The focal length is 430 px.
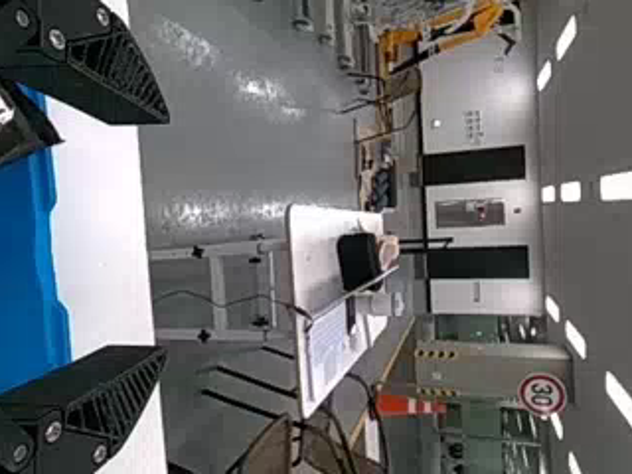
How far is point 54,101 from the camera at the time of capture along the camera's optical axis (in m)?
0.438

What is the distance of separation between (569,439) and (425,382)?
2518 mm

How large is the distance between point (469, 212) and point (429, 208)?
846mm

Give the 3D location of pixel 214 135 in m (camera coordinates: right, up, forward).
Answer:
(-0.508, 0.510, 2.140)

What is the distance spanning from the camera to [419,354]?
788.5cm

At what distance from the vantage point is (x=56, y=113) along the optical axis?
440 millimetres

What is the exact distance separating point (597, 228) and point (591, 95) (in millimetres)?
1712

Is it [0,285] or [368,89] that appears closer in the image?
[0,285]

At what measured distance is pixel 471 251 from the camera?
9.312 m

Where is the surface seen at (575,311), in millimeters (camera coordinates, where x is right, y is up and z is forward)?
(4089, -1167, 6641)

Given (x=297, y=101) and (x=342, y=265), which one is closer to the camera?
(x=342, y=265)

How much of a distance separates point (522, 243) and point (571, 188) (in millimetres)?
2551

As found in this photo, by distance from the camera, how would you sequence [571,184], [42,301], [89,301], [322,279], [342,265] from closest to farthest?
[42,301]
[89,301]
[322,279]
[342,265]
[571,184]

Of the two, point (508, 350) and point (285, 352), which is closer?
point (285, 352)

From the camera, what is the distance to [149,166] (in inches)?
67.10

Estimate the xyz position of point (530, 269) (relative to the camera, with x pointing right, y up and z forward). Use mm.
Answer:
(4517, -687, 8925)

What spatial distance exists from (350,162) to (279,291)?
2.163 m

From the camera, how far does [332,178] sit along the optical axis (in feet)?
12.818

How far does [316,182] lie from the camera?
11.455 feet

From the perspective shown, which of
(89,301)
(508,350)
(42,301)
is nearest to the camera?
(42,301)

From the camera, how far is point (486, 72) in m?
8.860

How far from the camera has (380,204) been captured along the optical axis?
5.485m

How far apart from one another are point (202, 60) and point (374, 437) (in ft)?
13.972
